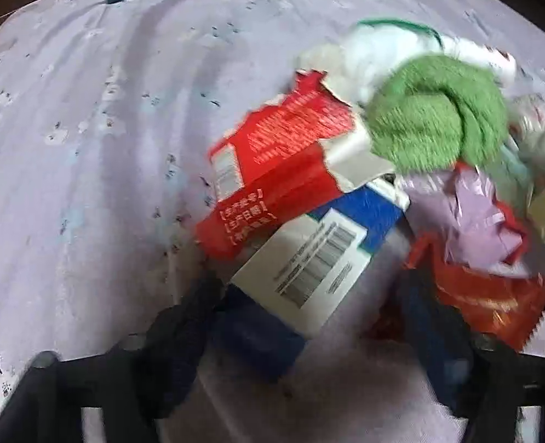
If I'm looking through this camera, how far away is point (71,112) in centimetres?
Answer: Its depth is about 22.7 cm.
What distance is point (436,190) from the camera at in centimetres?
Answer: Looks like 12.7 cm.
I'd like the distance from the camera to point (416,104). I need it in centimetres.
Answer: I'd say 12.6 cm.
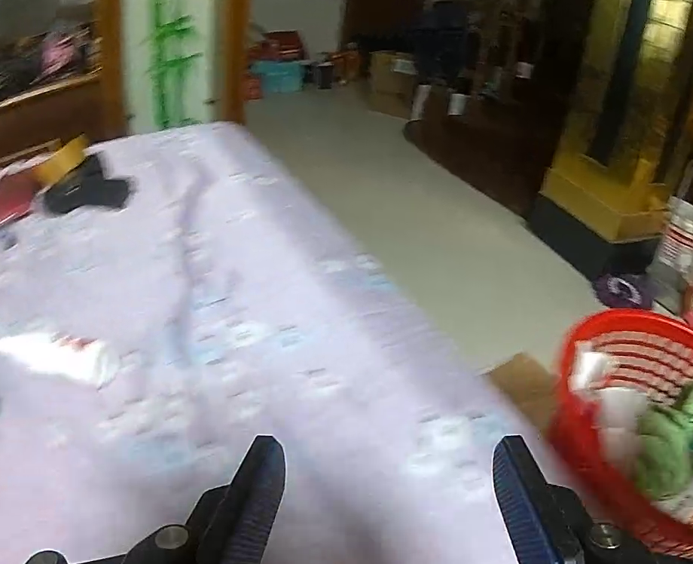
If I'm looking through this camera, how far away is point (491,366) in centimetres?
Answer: Its depth is about 137.5 cm.
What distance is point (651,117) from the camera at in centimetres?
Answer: Looks like 139.8 cm.
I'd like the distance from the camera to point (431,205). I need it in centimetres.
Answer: I'd say 224.2 cm.
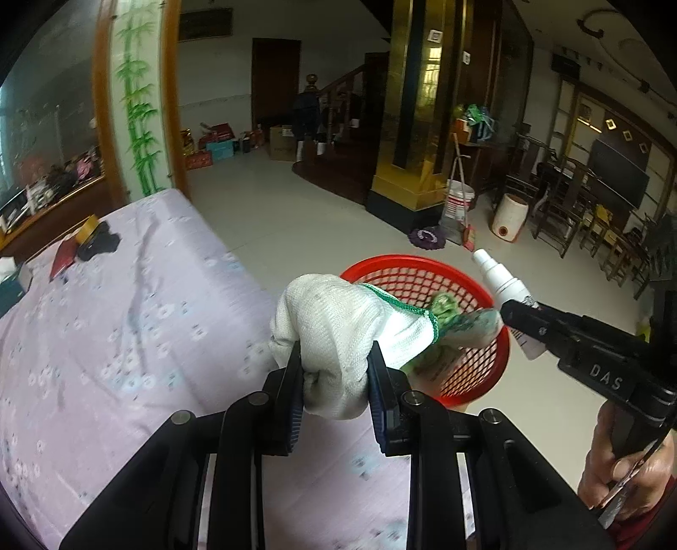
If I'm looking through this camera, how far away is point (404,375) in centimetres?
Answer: Its depth is about 8.8 cm.
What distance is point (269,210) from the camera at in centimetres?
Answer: Looks like 213.9 cm.
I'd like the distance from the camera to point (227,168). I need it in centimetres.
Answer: I'd say 303.9 cm.
